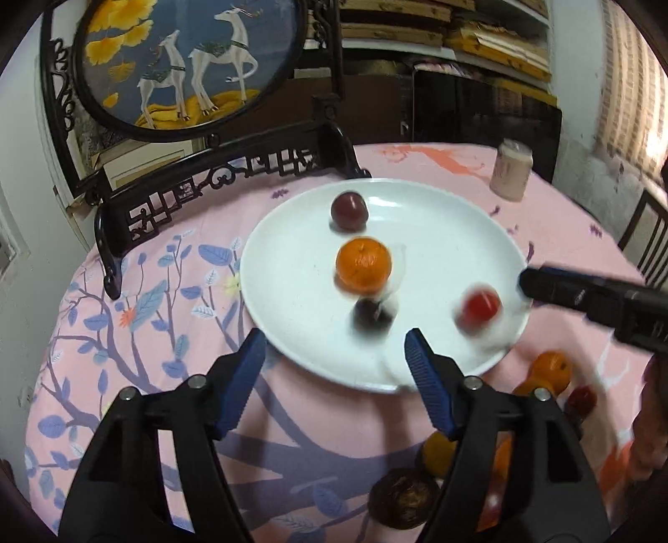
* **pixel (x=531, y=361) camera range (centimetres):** 15.2
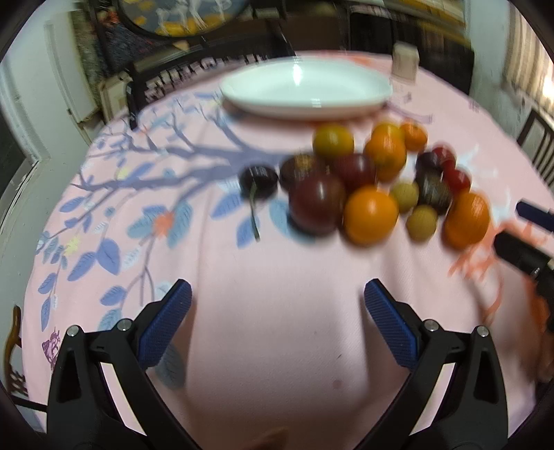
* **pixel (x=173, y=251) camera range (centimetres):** 14.7
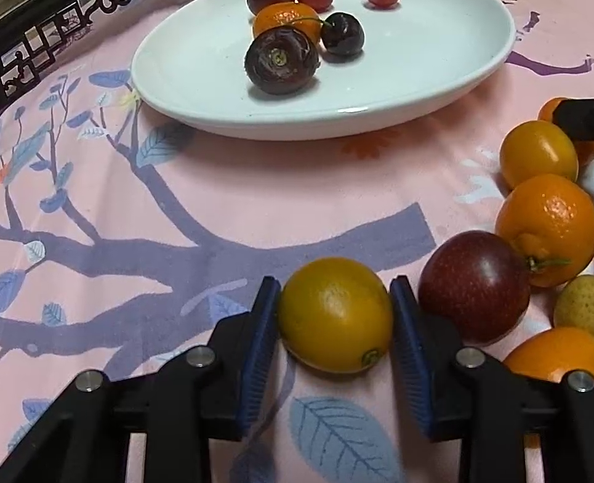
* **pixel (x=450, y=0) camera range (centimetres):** 23.0
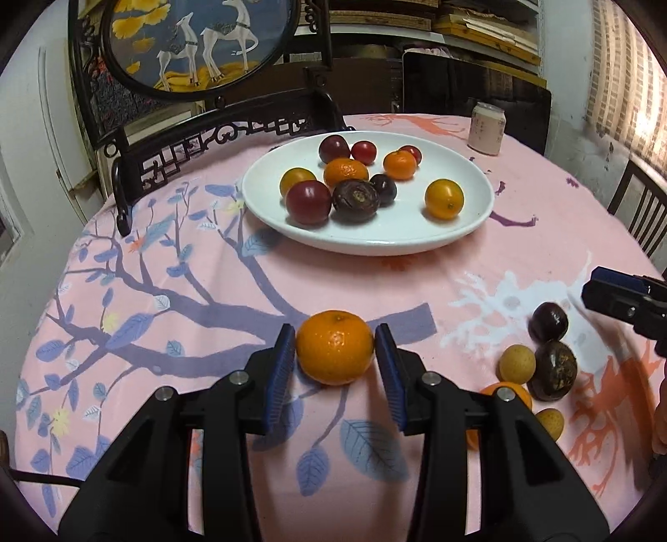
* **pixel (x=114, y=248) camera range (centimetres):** 23.4
